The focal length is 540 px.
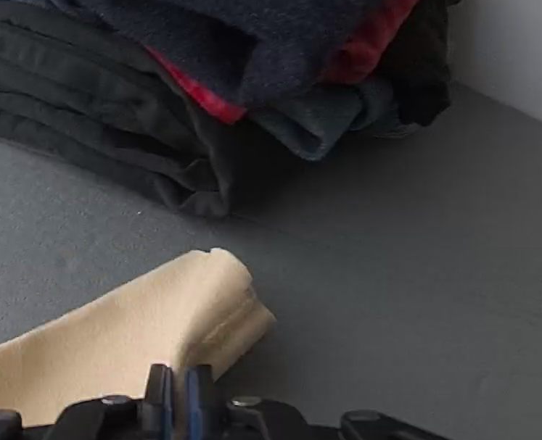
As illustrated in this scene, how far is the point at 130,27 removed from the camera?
0.211 meters

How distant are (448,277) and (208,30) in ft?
0.513

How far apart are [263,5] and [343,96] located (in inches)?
3.47

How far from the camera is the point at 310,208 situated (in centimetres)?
27.6

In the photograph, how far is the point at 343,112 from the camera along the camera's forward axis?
0.792 feet

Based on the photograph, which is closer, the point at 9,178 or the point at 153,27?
the point at 153,27

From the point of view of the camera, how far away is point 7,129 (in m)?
0.281

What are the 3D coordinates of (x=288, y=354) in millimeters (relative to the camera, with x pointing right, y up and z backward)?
(8, -53, -210)

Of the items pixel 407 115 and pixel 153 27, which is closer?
pixel 153 27

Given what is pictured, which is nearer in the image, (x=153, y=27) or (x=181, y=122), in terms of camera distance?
(x=153, y=27)

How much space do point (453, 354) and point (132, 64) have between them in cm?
19.0

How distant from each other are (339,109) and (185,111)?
6.9 cm

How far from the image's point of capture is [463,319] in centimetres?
23.3

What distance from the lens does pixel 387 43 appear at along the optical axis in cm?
24.5

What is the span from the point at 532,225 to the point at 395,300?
0.378 ft

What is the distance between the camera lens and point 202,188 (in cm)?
24.6

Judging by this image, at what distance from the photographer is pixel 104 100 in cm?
24.8

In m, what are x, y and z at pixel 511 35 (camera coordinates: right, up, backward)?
(0.180, 0.134, -0.354)

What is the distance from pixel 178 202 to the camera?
25.1cm

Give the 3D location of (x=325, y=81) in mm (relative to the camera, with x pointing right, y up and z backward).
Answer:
(25, 61, -235)

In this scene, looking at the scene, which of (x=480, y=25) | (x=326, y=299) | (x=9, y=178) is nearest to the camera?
(x=326, y=299)

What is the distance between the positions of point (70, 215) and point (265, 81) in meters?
0.126

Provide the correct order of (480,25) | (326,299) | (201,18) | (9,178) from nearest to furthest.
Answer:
1. (201,18)
2. (326,299)
3. (9,178)
4. (480,25)
